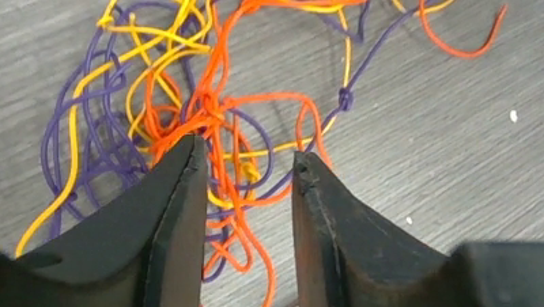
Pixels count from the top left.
### At what distance from the camera does pixel 18,97 appear? Measure in centimeters. No need to be exact. Tell me briefly.
Approximately 22 centimeters.

### I'd like the distance from the camera to pixel 238,276. Measure in centimeters. No need to be exact. Answer in a sentence.
I'd say 24 centimeters.

### Could you estimate how far pixel 410,290 is from the camera? Measure in centimeters. No need to be exact. Answer in a sentence.
Its depth is about 4 centimeters.

### Farther one, pixel 522,150 or pixel 219,18? Answer in a sentence.
Pixel 522,150 is deeper.

### How far off is pixel 464,4 from whoever took this picture? Measure in centimeters. No need to be exact. Tell me briefly.
About 29 centimeters from the camera.

### Measure how far pixel 238,276 and pixel 397,182 are from each other. Measure in centimeters. No need to be exact. Tell me briefly.
Best guess: 8 centimeters.

### 70 centimeters — is pixel 397,182 closer than that to the camera?
Yes

### What is the distance between pixel 219,18 and pixel 522,150, measured point to point? Measure in centimeters. No need to be exact. Tell me briefly.
roughly 16 centimeters

